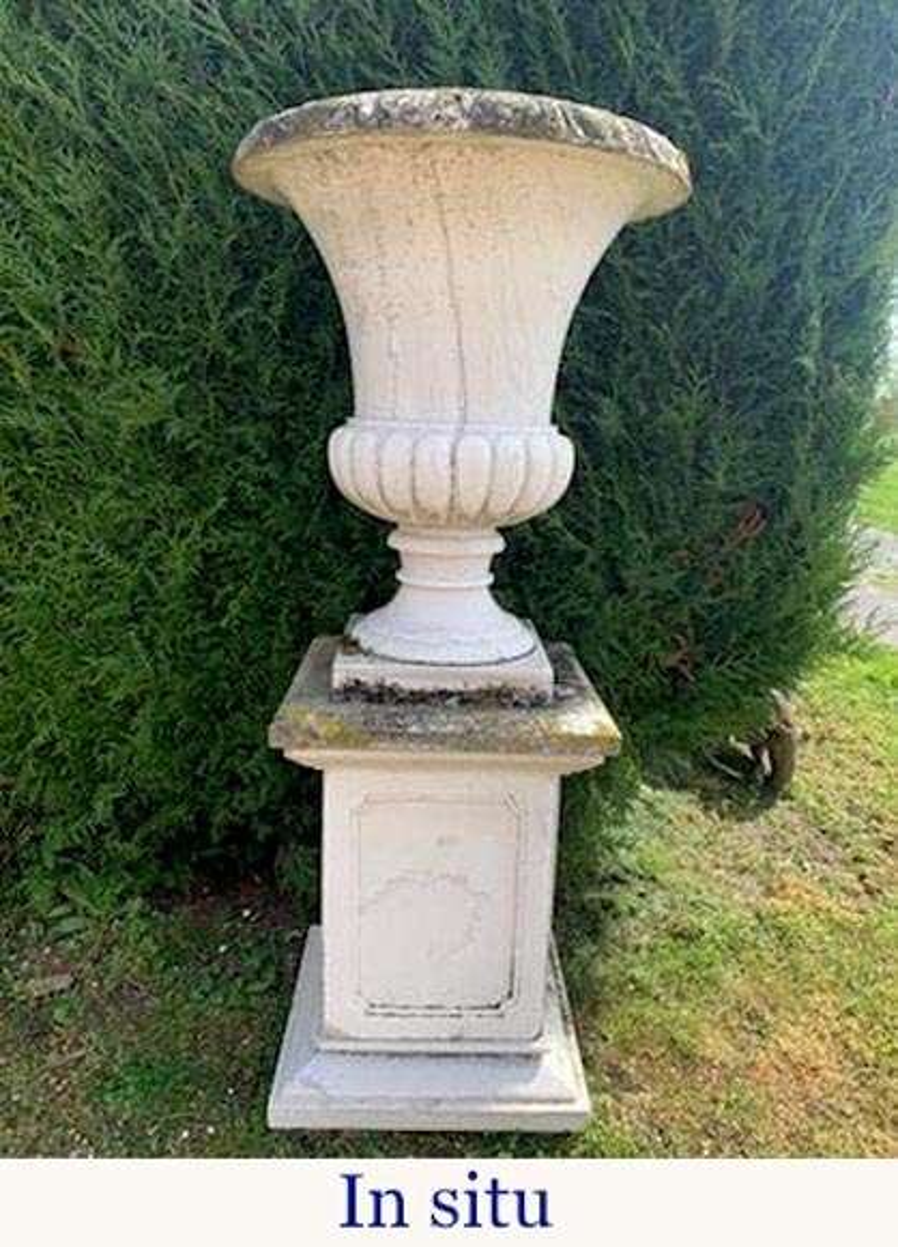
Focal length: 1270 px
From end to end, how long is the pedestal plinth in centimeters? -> Approximately 66 cm
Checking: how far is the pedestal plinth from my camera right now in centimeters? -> Approximately 194 cm
